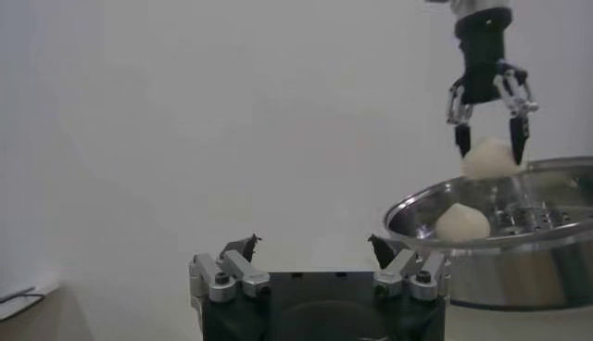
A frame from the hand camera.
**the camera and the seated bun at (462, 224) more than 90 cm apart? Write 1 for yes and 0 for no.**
0

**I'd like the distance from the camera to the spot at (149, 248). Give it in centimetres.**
About 64.5 cm

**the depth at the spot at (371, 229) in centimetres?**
About 69.8 cm

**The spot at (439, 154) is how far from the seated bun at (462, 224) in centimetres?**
About 30.0 cm

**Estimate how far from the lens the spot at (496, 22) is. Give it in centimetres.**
About 37.7 cm

